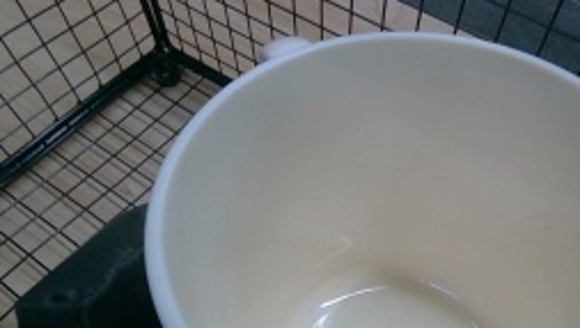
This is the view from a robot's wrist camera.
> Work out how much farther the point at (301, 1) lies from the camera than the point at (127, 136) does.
5.4 cm
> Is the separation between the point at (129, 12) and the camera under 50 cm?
yes
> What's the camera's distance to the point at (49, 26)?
29.5 cm
